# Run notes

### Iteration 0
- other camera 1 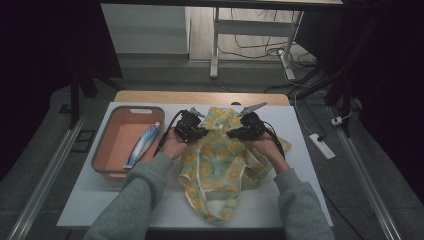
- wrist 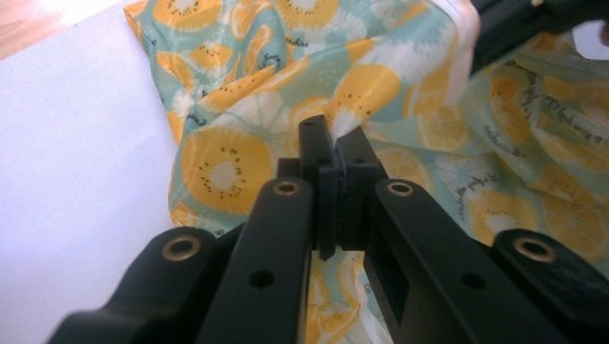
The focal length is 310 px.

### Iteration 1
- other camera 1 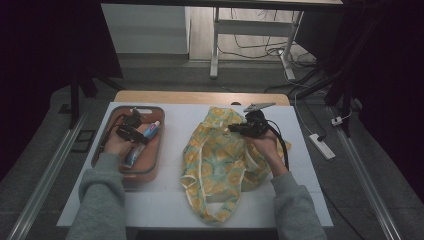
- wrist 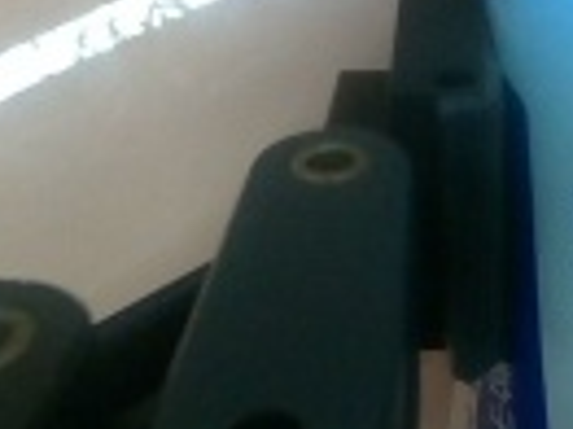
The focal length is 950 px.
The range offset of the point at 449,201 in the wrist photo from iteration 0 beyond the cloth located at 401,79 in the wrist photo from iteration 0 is 9 centimetres.
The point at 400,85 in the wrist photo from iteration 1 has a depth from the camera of 8 centimetres.
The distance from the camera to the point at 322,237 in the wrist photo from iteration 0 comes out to 9 centimetres.
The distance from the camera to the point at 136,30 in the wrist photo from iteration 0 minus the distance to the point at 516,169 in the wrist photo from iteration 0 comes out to 3 centimetres.
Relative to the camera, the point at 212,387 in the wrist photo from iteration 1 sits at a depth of 6 centimetres.
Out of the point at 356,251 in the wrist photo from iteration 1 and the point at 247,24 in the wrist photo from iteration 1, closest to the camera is the point at 356,251 in the wrist photo from iteration 1.
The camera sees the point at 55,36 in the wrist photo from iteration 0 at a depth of 22 centimetres.
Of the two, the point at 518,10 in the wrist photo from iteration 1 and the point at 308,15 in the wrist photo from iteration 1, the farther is the point at 308,15 in the wrist photo from iteration 1.
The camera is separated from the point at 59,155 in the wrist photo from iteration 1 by 15 centimetres.
